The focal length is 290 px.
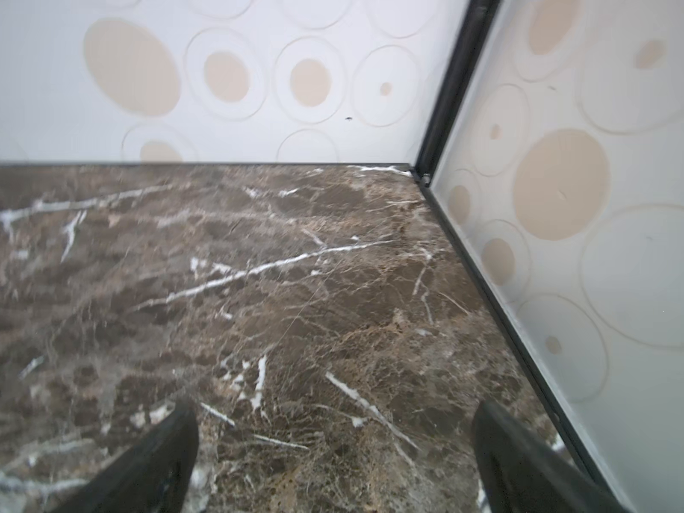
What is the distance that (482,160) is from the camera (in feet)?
1.316

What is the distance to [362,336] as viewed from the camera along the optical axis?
268 mm

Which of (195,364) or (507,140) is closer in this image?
(195,364)

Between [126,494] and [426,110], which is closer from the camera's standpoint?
[126,494]

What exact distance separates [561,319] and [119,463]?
36.7cm

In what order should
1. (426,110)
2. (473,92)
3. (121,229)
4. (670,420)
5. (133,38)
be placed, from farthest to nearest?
(426,110), (473,92), (133,38), (121,229), (670,420)

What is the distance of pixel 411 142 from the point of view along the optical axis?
1.615ft

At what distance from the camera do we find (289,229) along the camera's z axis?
34.8cm

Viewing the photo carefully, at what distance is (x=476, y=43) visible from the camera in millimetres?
383

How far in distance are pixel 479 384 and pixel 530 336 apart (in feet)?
0.440

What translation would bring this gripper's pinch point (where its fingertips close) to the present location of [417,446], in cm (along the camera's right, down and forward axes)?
(5.7, 8.2, 12.0)

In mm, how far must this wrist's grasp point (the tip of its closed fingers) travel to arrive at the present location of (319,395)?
146

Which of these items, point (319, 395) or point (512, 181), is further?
point (512, 181)

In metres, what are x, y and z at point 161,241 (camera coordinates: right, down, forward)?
(-0.198, -0.015, 0.310)

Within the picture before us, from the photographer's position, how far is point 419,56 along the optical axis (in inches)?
16.01

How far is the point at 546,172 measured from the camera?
1.021ft

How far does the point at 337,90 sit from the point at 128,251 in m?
0.333

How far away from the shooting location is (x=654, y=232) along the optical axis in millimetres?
228

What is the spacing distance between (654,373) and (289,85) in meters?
0.478

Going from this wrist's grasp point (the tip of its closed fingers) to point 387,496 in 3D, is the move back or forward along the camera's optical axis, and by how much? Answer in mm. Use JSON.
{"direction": "forward", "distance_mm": 99}

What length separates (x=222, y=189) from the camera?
14.94 inches

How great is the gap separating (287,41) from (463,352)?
0.399 meters

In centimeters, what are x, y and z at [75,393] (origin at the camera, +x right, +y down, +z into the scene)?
(-19.7, 9.4, 20.9)

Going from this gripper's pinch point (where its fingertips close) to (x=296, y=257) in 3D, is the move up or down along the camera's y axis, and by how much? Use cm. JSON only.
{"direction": "up", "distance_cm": 4.9}

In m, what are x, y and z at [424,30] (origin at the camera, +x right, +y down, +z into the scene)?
(0.110, -0.284, 0.387)

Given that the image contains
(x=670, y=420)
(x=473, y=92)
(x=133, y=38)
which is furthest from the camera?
(x=473, y=92)

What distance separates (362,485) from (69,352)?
0.246 meters
